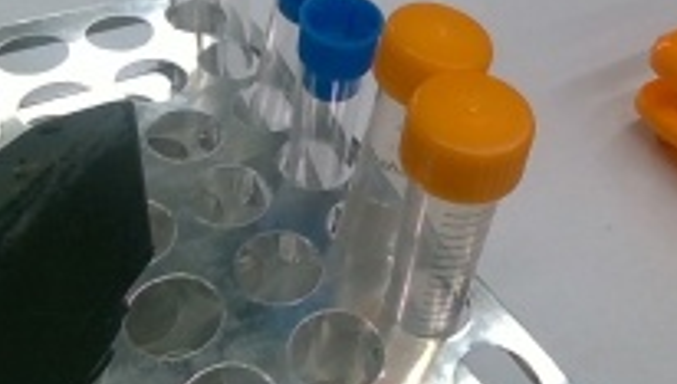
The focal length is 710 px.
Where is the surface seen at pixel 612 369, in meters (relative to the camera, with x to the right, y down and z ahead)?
(0.090, 0.058, 0.231)

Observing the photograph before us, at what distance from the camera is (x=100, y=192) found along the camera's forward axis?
0.269ft

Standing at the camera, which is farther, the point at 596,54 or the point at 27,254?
the point at 596,54

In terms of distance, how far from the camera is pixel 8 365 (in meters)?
0.068

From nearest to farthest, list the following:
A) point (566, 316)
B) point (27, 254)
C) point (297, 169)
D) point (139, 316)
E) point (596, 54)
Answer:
point (27, 254)
point (139, 316)
point (297, 169)
point (566, 316)
point (596, 54)

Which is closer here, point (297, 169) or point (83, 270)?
point (83, 270)

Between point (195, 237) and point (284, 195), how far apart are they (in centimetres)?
2.3

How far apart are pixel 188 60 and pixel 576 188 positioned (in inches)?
6.54

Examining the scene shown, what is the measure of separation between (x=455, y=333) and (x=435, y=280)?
22 millimetres

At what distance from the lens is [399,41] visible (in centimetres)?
12.5

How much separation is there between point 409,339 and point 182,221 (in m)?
0.057

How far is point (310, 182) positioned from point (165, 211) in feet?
0.111

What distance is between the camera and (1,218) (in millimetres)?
68

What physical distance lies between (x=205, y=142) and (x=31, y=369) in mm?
114

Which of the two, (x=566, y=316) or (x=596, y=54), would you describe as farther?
(x=596, y=54)

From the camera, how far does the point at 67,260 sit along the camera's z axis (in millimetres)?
76

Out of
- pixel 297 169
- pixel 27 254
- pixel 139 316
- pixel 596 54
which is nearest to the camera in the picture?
pixel 27 254

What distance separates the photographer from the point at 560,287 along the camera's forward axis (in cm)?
25.1

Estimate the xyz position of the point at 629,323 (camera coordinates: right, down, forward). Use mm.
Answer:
(101, 46, 243)

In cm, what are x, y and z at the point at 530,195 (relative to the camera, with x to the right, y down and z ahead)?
(7.7, 0.1, 28.0)

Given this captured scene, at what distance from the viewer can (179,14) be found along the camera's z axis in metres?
0.215

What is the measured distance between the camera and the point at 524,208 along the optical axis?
0.275 m

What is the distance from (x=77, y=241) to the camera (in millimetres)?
78
